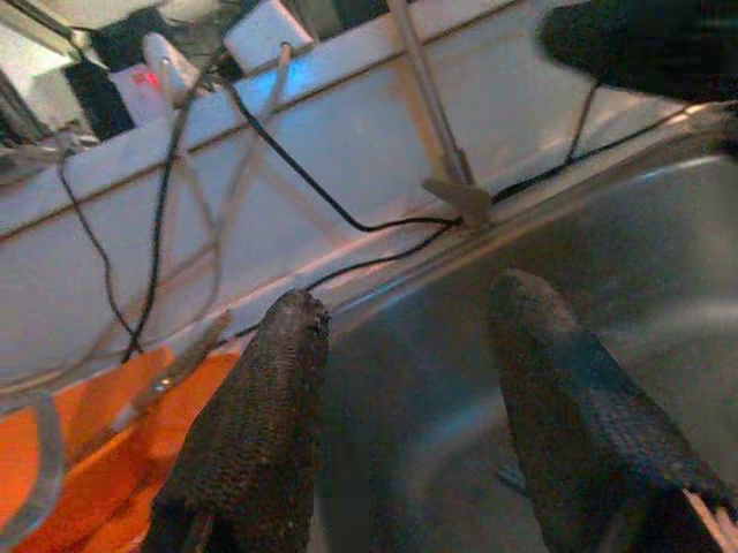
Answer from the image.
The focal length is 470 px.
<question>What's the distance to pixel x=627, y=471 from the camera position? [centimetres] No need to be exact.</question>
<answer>6 centimetres</answer>
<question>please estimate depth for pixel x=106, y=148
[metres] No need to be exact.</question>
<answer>0.44 metres</answer>
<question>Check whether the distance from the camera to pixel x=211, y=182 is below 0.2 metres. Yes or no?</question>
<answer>No</answer>
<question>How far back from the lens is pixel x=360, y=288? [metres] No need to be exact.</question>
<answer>0.50 metres</answer>
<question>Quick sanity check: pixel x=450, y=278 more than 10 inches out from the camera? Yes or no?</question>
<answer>Yes</answer>
